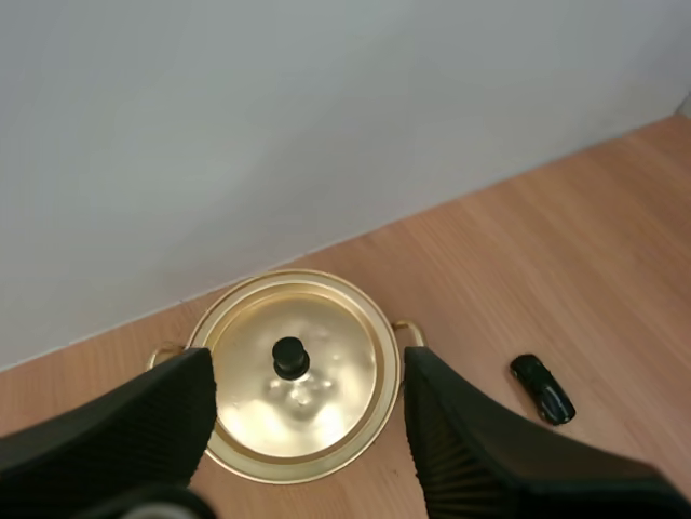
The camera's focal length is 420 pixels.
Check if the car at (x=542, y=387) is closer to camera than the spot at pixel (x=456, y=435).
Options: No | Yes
No
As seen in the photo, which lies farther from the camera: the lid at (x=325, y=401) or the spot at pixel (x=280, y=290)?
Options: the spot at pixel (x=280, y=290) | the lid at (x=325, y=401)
the spot at pixel (x=280, y=290)
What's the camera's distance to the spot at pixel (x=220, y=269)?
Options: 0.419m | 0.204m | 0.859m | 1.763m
0.419m
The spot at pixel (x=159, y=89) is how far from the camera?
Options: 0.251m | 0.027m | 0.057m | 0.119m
0.251m
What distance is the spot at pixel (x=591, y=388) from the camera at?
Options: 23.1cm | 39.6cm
39.6cm
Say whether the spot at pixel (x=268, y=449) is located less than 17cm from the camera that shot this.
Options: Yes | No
No
